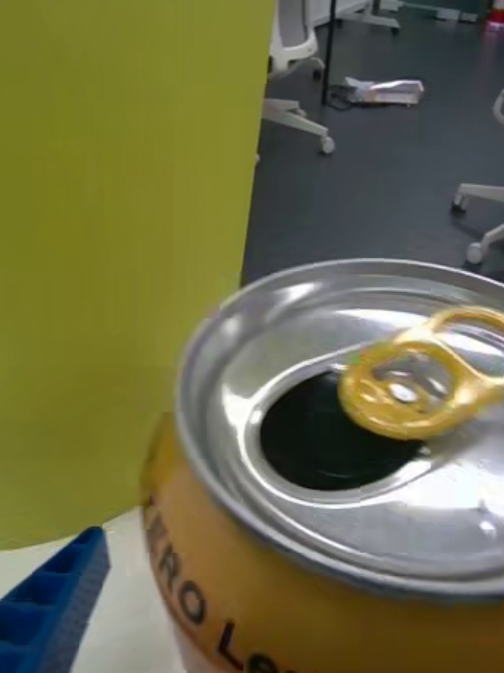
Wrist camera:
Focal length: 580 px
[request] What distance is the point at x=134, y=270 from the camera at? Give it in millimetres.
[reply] Its depth is about 146 millimetres.
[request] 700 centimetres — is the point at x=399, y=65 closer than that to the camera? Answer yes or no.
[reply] yes
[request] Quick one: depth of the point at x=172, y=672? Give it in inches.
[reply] About 6.2 inches.
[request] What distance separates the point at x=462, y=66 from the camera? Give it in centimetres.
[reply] About 430.9 centimetres from the camera.
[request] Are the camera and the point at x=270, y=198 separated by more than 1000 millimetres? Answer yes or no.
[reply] yes
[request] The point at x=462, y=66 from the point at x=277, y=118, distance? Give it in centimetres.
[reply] 222.7 centimetres or so.
